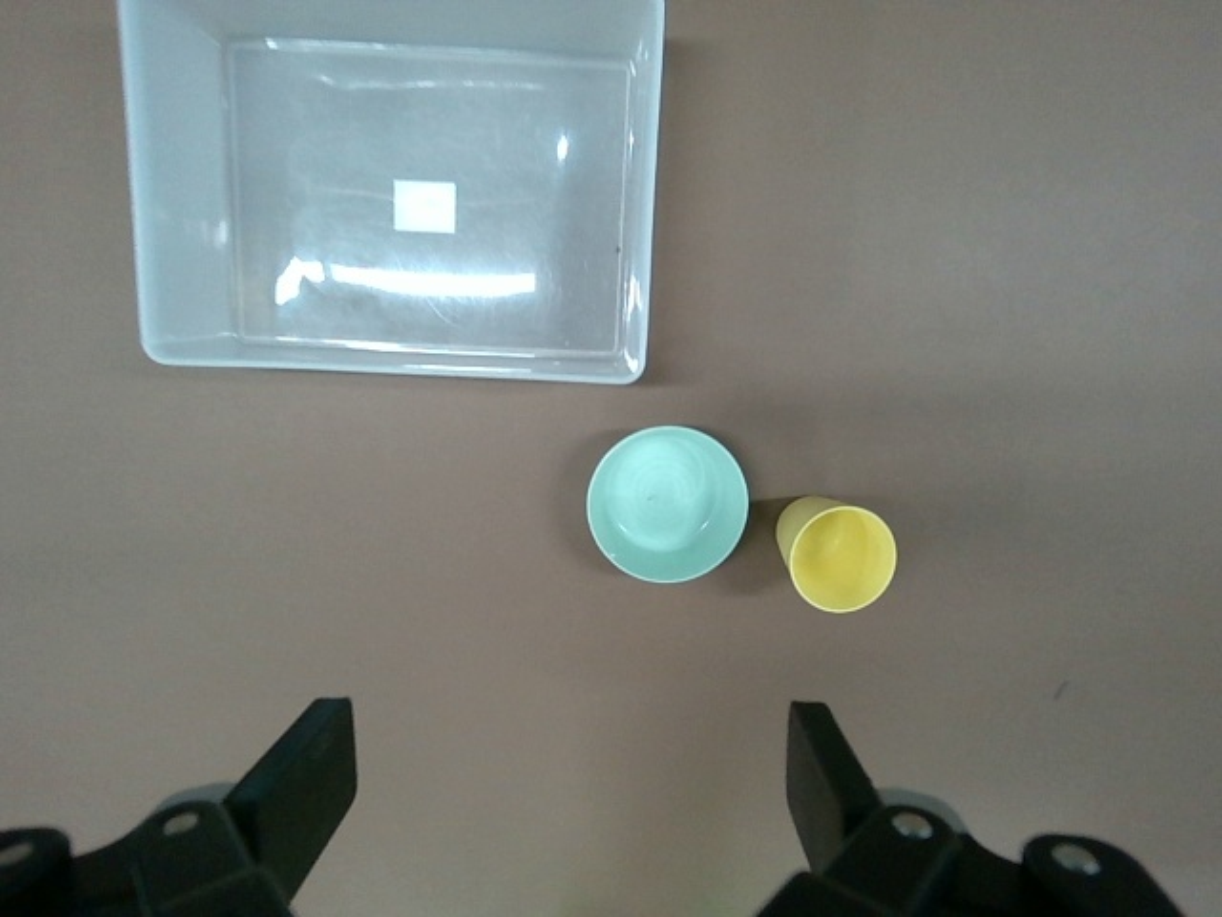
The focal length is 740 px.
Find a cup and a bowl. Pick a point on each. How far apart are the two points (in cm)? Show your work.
Cup: at (839, 554), depth ≈ 57.0 cm
Bowl: at (667, 503), depth ≈ 59.3 cm
Gap across the image ≈ 13.7 cm
Depth gap = 59.3 - 57.0 = 2.3 cm
Straight-line distance = √(gap across the image² + depth gap²) = √(13.7² + 2.3²) = 13.9 cm
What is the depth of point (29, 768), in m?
0.619
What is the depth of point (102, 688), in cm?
60.8
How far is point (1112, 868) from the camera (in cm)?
9.3
